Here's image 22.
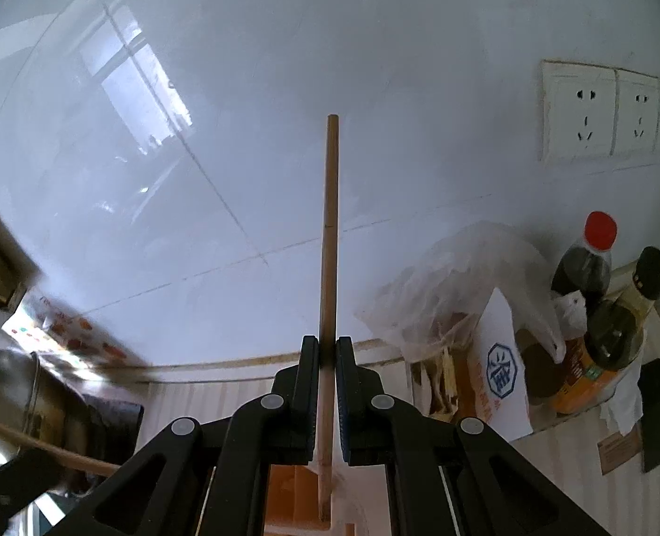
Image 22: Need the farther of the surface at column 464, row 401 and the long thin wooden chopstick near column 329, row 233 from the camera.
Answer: The surface at column 464, row 401.
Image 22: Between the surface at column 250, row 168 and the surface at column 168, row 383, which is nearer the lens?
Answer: The surface at column 250, row 168 is nearer.
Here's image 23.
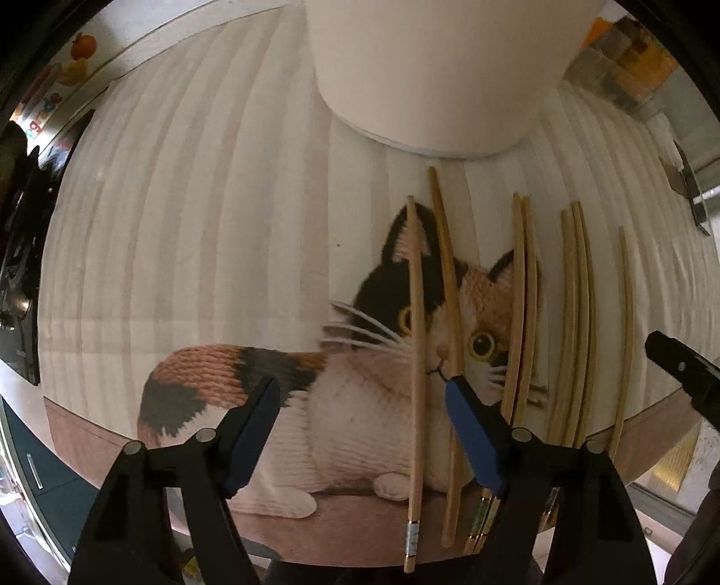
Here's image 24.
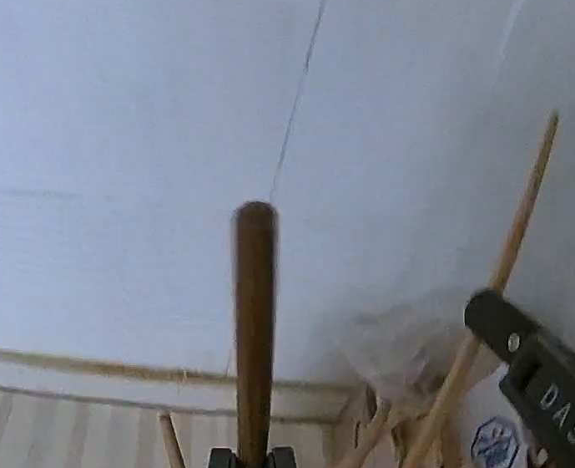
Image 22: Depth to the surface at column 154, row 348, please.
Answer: 41.8cm or so.
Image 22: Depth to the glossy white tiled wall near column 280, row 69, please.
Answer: 14.8cm or so.
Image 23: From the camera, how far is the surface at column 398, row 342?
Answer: About 13.8cm from the camera.
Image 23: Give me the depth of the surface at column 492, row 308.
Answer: 13.9cm, roughly.
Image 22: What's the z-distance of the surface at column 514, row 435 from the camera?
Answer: Roughly 15.6cm.
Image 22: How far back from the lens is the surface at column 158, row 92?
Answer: Estimated at 14.9cm.
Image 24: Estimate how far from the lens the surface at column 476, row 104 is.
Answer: Estimated at 28.6cm.
